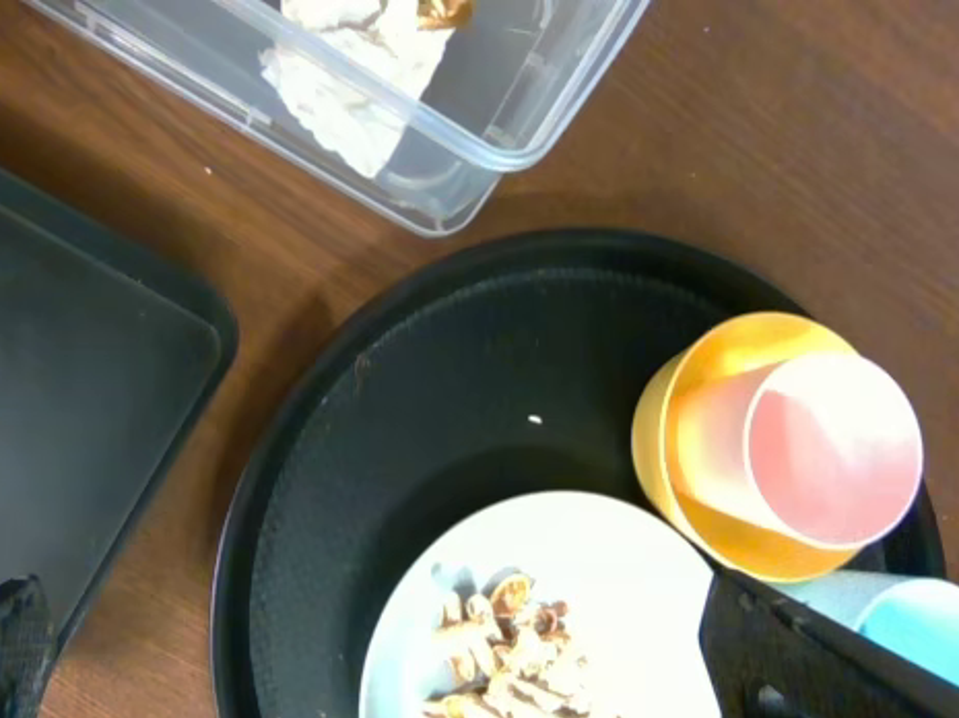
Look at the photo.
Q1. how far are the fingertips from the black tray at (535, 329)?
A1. ~10 inches

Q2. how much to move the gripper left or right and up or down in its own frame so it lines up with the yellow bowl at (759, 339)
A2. 7 inches to the right, 2 inches down

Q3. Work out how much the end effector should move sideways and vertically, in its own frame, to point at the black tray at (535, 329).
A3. 3 inches to the right, 2 inches down

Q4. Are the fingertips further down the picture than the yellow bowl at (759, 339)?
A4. yes

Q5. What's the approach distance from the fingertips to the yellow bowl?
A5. ~8 inches

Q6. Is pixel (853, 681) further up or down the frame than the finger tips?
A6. down

